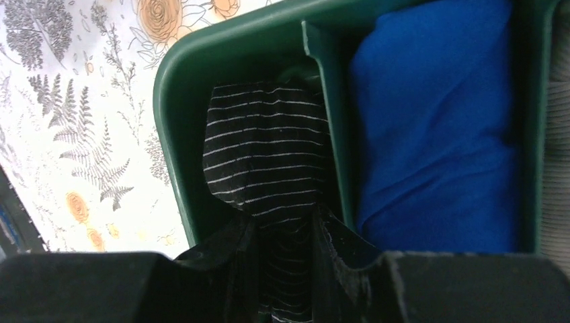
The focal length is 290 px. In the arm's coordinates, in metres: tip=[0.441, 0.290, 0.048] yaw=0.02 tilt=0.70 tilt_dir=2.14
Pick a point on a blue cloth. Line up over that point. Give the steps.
Blue cloth: pixel (431, 122)
Going straight down, the gripper lands at: (313, 175)
Gap right in the picture: about 0.061 m
Gap up in the picture: about 0.048 m
Picture right, in the arm's axes = (cos(yaw), sin(yaw)) = (cos(0.02), sin(0.02)) = (1.000, 0.020)
Picture up, in the arm's axes = (-sin(yaw), cos(yaw)) = (-0.020, 1.000)
Move = gap right * picture right + gap up * picture up = 0.061 * (1.000, 0.020) + 0.048 * (-0.020, 1.000) = (0.060, 0.049) m
Goal = tip + move = (0.441, 0.290) + (0.060, 0.049) = (0.501, 0.339) m
Length of the move = sqrt(0.060^2 + 0.049^2) = 0.077 m
Lined up before moving (within 0.02 m)? 0.077 >= 0.02, so no
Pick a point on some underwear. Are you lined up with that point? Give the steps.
Underwear: pixel (265, 145)
Going straight down, the gripper lands at: (313, 175)
Gap right in the picture: about 0.006 m (as if seen from straight overhead; perspective puts the point's pixel left of the landing spot)
Gap up in the picture: about 0.036 m
Picture right, in the arm's axes = (cos(yaw), sin(yaw)) = (cos(0.02), sin(0.02)) = (1.000, 0.020)
Picture up, in the arm's axes = (-sin(yaw), cos(yaw)) = (-0.020, 1.000)
Move = gap right * picture right + gap up * picture up = 0.006 * (1.000, 0.020) + 0.036 * (-0.020, 1.000) = (0.005, 0.036) m
Goal = tip + move = (0.441, 0.290) + (0.005, 0.036) = (0.446, 0.326) m
Length of the move = sqrt(0.005^2 + 0.036^2) = 0.036 m
Lined up (within 0.02 m)? 0.036 >= 0.02, so no
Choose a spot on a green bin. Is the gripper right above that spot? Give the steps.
Green bin: pixel (175, 101)
Going straight down, the gripper lands at: (313, 175)
Gap right in the picture: about -0.028 m
Gap up in the picture: about 0.053 m
Picture right, in the arm's axes = (cos(yaw), sin(yaw)) = (cos(0.02), sin(0.02)) = (1.000, 0.020)
Picture up, in the arm's axes = (-sin(yaw), cos(yaw)) = (-0.020, 1.000)
Move = gap right * picture right + gap up * picture up = -0.028 * (1.000, 0.020) + 0.053 * (-0.020, 1.000) = (-0.029, 0.052) m
Goal = tip + move = (0.441, 0.290) + (-0.029, 0.052) = (0.412, 0.342) m
Length of the move = sqrt((-0.029)^2 + 0.052^2) = 0.060 m
Lined up (within 0.02 m)? 0.060 >= 0.02, so no
